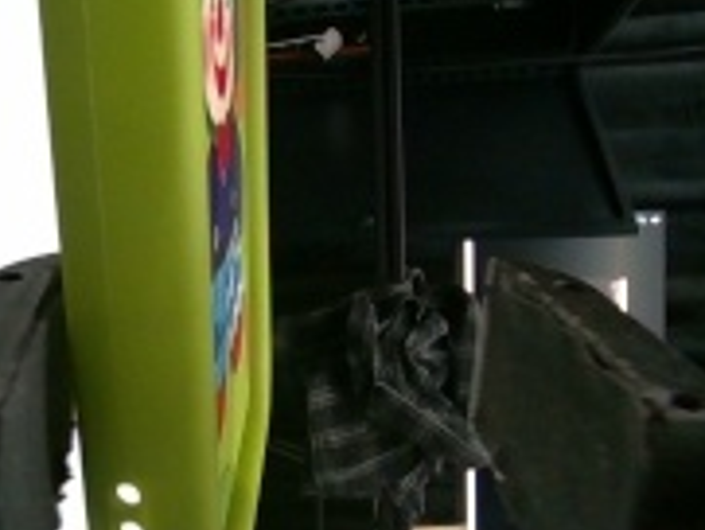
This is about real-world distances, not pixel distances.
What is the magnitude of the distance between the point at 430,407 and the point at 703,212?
125.1cm

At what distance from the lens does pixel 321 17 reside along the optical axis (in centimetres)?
170.9

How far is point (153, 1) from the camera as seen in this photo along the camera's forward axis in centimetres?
7.1

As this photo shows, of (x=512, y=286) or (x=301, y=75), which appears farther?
(x=301, y=75)

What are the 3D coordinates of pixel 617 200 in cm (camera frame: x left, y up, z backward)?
(-39.9, 10.0, -140.5)

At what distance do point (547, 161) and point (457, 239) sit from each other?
19.3cm

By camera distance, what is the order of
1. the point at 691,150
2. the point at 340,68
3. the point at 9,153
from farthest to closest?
the point at 691,150 > the point at 340,68 > the point at 9,153

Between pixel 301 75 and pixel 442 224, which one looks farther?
pixel 301 75

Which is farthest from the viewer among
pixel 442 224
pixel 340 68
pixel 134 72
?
pixel 340 68

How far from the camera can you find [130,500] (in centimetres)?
8.2

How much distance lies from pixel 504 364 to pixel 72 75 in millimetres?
59

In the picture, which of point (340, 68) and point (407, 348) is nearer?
point (407, 348)

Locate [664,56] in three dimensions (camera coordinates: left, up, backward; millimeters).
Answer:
(-684, 470, -2055)

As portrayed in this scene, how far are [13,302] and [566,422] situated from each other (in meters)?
0.06

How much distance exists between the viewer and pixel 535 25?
1.54m

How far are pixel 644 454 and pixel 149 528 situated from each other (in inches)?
1.80

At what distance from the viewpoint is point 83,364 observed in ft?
0.26

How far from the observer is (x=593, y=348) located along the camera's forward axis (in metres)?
0.09

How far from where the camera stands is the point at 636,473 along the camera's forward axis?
79mm

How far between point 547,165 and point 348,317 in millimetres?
512

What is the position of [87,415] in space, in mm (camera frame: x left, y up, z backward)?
(26, -15, -80)

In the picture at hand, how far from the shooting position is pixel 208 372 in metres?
0.08

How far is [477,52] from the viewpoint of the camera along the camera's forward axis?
1.53 m
